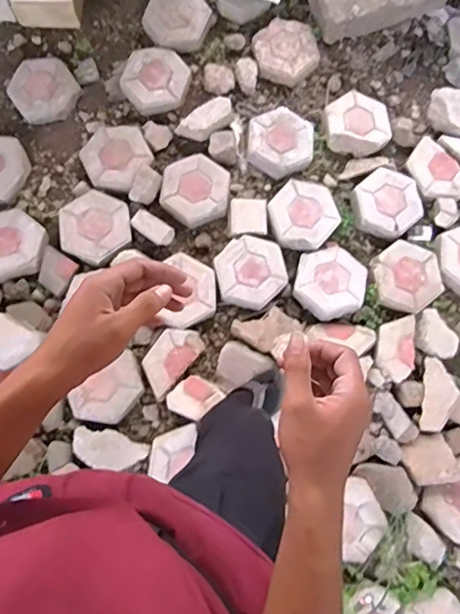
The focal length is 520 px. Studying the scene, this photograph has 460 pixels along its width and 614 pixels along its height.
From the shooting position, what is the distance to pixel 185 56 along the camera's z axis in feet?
5.474

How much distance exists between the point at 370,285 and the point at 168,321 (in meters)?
0.599

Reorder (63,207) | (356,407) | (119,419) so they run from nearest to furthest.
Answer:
(356,407), (119,419), (63,207)

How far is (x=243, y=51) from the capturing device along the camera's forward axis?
1688 millimetres

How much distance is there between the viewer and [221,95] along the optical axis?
5.407 ft

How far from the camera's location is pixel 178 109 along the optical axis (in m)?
1.657

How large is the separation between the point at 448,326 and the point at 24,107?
1450mm

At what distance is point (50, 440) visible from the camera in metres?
1.418

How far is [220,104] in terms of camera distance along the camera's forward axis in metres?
1.617

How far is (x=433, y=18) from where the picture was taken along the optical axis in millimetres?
1780

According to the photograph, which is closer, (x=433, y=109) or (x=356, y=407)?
(x=356, y=407)

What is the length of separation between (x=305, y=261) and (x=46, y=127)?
92.1cm

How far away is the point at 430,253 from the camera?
157.6cm

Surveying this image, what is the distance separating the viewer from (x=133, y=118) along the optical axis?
1.645 meters

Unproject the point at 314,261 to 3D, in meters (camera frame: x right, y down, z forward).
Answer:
(0.245, -0.136, 1.540)

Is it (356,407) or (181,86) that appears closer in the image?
(356,407)

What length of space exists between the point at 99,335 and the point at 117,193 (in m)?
1.256

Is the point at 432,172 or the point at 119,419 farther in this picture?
the point at 432,172

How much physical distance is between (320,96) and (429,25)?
484 millimetres

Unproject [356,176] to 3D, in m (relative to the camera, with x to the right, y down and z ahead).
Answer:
(0.392, -0.410, 1.631)

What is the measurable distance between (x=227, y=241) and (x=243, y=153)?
0.292 metres

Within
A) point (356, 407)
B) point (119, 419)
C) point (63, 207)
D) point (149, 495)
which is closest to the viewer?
point (356, 407)

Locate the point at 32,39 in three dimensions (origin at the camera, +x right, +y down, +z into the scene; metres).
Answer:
(-0.654, -0.888, 1.691)
